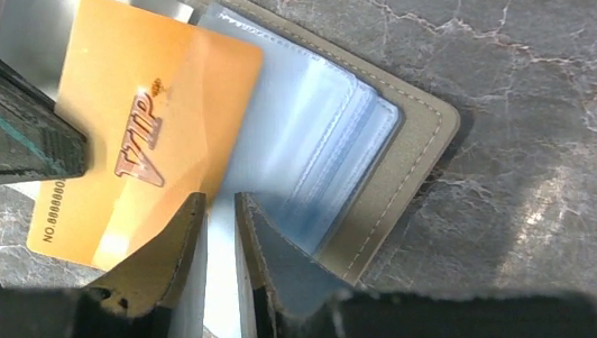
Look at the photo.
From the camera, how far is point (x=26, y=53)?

16.3 centimetres.

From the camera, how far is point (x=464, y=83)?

13.7 centimetres.

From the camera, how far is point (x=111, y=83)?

13.5 centimetres.

